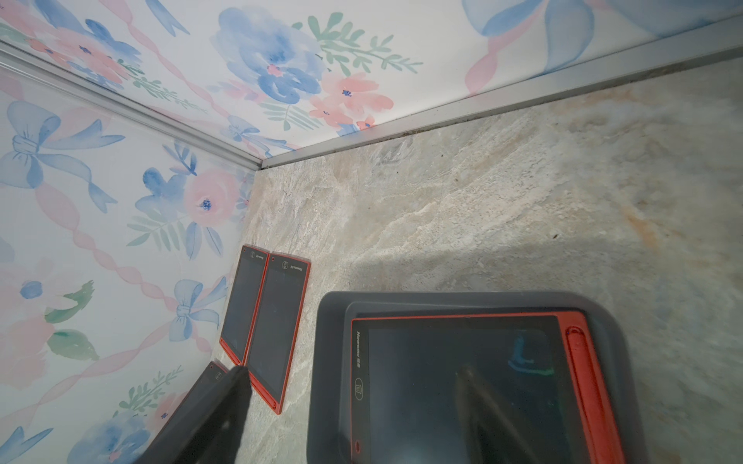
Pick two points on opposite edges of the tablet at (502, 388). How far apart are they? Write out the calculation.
True size ≈ 22.6 cm
Endpoints: (350, 391), (605, 387)
Apparent size = √((605 - 350)² + (391 - 387)²) = 255 px
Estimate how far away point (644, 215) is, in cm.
17.3
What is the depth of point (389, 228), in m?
0.331
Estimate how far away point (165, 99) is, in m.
0.507
